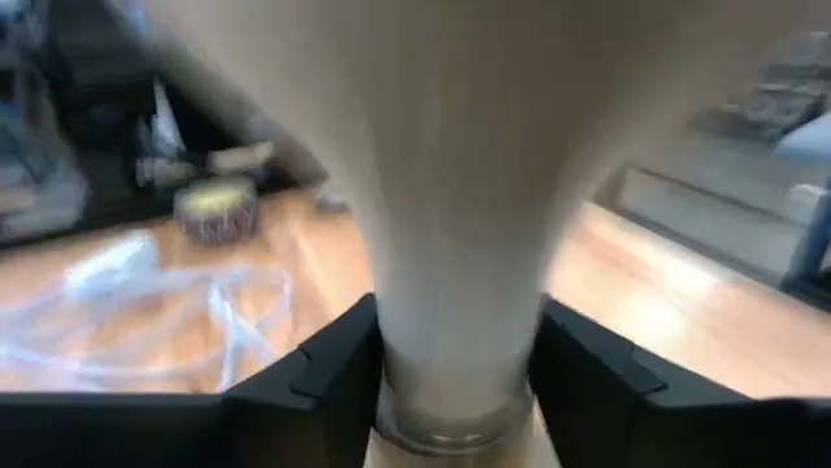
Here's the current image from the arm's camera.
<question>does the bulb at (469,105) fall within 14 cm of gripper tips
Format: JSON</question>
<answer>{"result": true}</answer>
